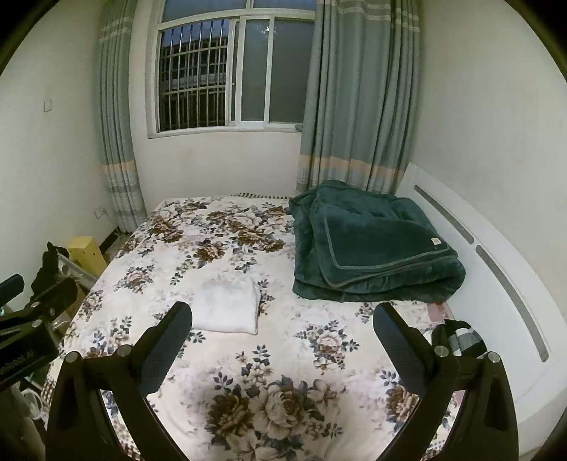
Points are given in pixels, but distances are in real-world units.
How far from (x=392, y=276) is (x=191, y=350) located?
813mm

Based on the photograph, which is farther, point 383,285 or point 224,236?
point 224,236

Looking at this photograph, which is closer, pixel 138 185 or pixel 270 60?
pixel 270 60

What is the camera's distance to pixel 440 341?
1.966 ft

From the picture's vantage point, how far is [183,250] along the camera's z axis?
1.088 m

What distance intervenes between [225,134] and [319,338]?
154.8 centimetres

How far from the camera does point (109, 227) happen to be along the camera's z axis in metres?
1.753

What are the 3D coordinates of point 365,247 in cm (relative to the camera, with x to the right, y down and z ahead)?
(32.6, 2.5, 79.1)

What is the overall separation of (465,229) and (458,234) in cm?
5.6

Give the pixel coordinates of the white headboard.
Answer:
(496, 270)

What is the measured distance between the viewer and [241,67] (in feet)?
4.190

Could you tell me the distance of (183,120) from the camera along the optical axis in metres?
1.613

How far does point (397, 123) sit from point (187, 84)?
176.4cm

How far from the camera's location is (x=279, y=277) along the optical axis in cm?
99.5

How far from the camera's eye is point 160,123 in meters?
1.570

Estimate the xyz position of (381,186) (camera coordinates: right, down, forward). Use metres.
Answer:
(0.829, -0.449, 1.619)

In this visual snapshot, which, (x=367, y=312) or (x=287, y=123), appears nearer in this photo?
(x=367, y=312)

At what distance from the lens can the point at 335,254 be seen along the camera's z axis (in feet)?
2.534
